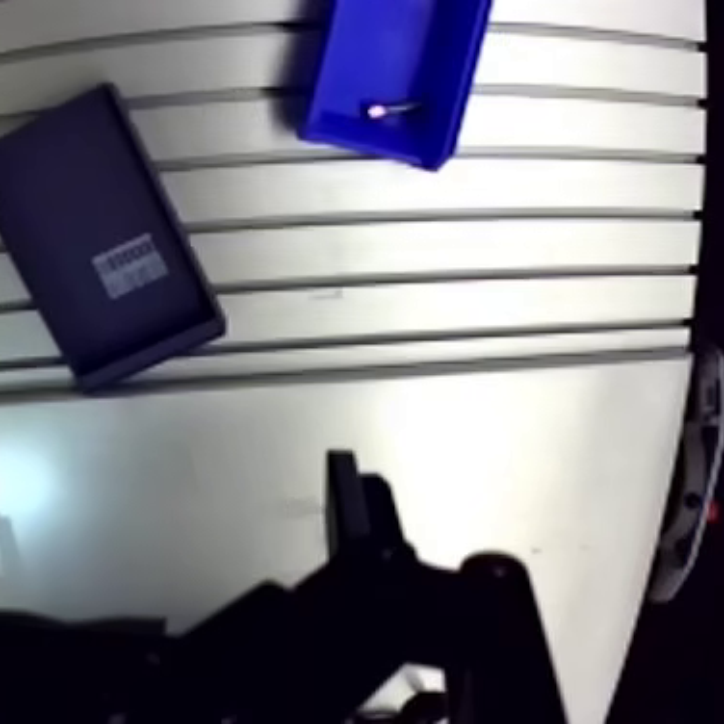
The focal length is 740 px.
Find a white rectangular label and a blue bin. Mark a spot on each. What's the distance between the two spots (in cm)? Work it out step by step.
White rectangular label: at (128, 264), depth ≈ 55.8 cm
Blue bin: at (401, 49), depth ≈ 50.8 cm
Gap across the image ≈ 26.2 cm
Depth gap = 55.8 - 50.8 = 5.0 cm
Distance = √(gap across the image² + depth gap²) = √(26.2² + 5.0²) = 26.7 cm
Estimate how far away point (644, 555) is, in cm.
67.9
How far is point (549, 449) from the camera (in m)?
0.628
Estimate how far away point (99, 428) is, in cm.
60.4
